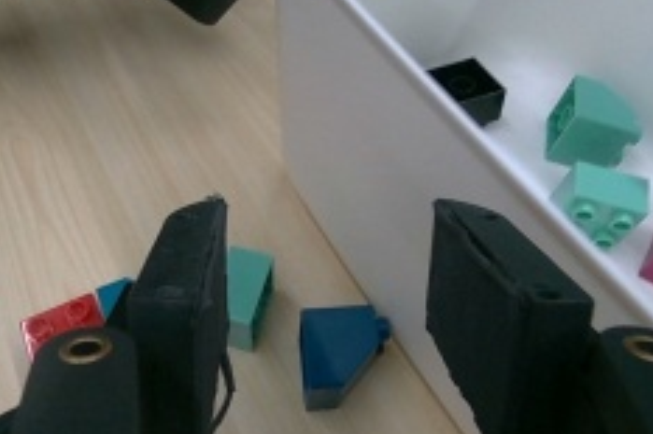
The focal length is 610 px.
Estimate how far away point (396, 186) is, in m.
0.185
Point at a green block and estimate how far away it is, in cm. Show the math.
Pixel: (601, 197)
Edges: (574, 165), (635, 226)
Size in pixels = sqrt((635 - 574)^2 + (226 - 165)^2) = 86 px
True size: about 3.6 cm
Distance = focal length * true size / size in pixels = 610 * 3.6 / 86 = 25.5 cm
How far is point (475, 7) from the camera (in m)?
0.312
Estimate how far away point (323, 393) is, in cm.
22.7
